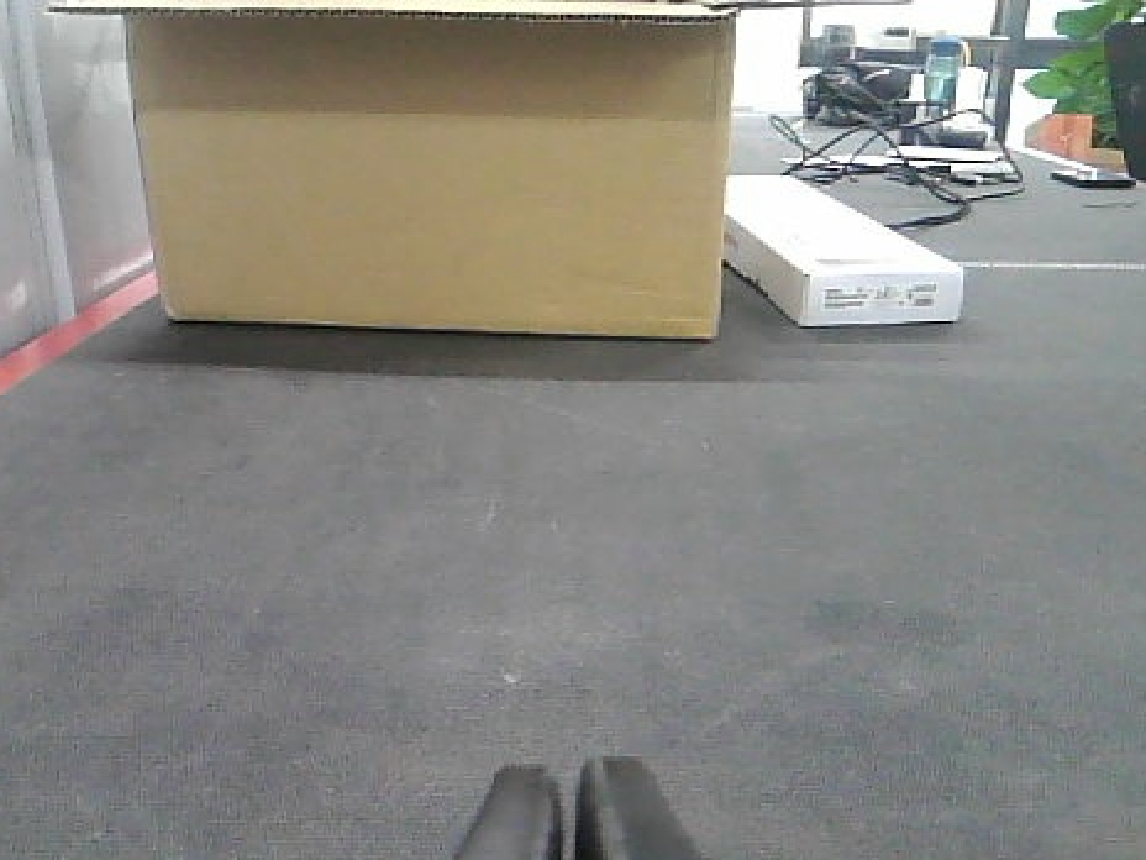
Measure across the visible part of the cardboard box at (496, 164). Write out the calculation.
Actual size ≈ 45.3 cm
Edge pixels: (139, 152), (727, 172)
Size in pixels = √((727 - 139)² + (172 - 152)²) = 588 px
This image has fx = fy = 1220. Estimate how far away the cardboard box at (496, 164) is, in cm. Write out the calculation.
Distance from the camera = focal length · actual size / size in pixels = 1220 · 45.3 / 588 = 94.0 cm
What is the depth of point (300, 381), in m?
0.875
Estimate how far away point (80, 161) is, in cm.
111.1
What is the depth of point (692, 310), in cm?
98.1
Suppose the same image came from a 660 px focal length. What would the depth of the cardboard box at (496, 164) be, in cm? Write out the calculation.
Distance from the camera = focal length · actual size / size in pixels = 660 · 45.3 / 588 = 50.8 cm
